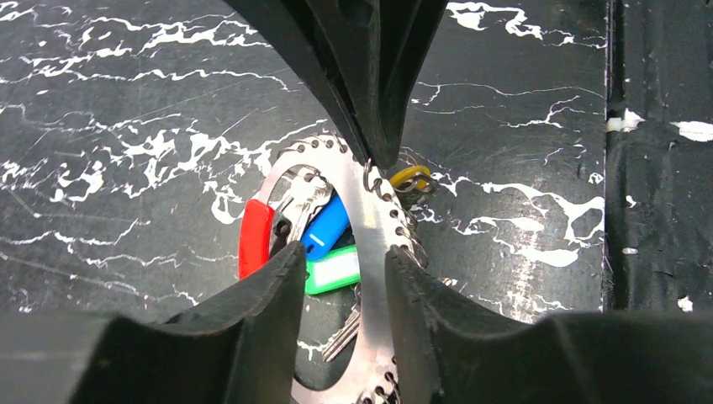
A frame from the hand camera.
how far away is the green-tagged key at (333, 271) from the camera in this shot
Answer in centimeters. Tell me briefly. Its depth is about 18.5 centimetres.
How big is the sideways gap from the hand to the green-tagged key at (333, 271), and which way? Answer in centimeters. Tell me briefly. 0.6 centimetres left.
